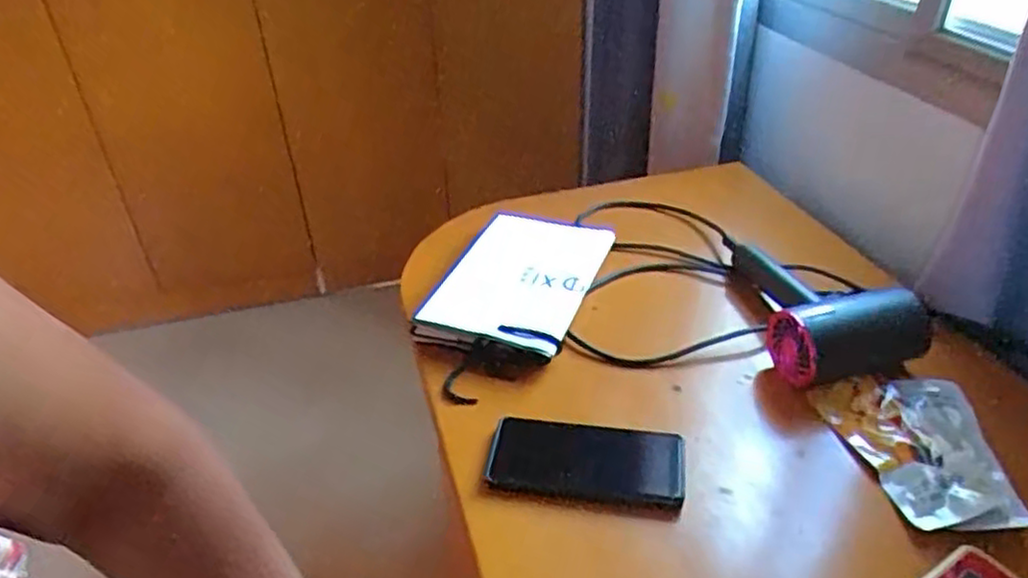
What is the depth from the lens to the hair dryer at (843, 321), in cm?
72.0
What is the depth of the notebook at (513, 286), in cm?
77.7
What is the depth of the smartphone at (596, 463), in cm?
59.5
